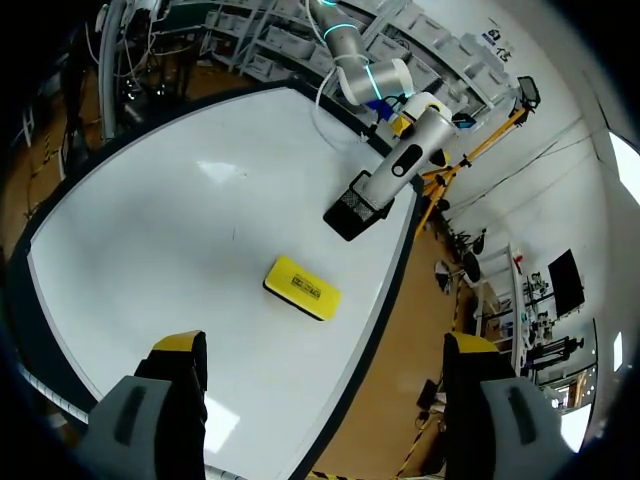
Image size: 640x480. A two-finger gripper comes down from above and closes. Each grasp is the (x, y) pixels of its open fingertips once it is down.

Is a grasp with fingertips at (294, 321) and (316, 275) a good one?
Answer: Yes

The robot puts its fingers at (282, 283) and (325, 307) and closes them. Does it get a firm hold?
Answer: No

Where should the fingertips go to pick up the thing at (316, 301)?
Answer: [[262, 302], [300, 262]]

